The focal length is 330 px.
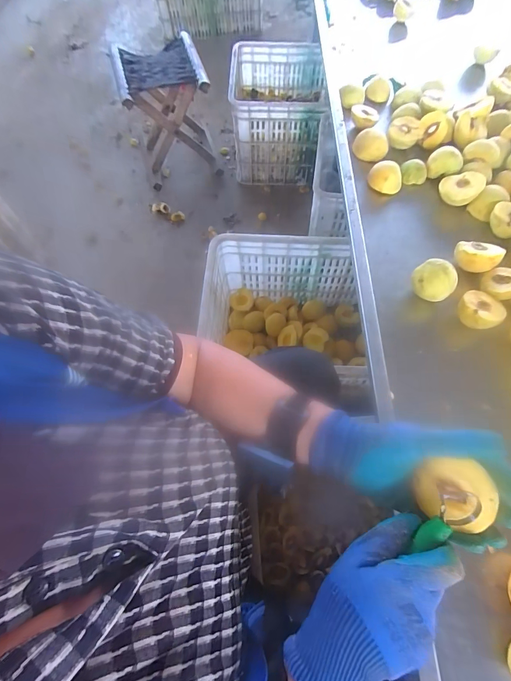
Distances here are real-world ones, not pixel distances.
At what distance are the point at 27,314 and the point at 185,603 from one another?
0.224 meters

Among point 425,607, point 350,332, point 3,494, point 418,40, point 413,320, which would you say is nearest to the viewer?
point 3,494

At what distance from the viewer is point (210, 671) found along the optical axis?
0.212 m

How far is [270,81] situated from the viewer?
4.477ft

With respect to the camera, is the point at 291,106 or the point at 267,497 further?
the point at 291,106

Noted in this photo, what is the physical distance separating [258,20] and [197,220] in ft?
4.507

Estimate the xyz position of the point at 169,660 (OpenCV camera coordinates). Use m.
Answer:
(-0.056, 0.214, 0.197)

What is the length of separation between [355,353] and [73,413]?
872 millimetres

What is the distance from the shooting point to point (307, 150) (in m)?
1.249

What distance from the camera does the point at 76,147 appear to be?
1544mm

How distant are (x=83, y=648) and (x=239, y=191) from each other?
1.366 metres

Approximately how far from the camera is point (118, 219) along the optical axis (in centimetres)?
131.9

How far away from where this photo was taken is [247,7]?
1814 mm

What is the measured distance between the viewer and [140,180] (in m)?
1.364

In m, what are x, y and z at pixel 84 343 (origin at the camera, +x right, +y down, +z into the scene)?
(-0.117, 0.006, 0.233)

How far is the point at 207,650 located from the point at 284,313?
78.9 centimetres

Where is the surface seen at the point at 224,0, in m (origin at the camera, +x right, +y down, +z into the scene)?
(-0.142, -1.642, 1.821)

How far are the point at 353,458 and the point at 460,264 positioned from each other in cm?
47.8

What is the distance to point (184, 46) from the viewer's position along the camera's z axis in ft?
3.951

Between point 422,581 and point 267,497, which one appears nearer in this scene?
point 422,581

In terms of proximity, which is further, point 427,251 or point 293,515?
point 427,251

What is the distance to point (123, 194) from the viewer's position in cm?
134.7

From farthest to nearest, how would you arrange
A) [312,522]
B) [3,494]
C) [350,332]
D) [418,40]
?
[418,40]
[350,332]
[312,522]
[3,494]
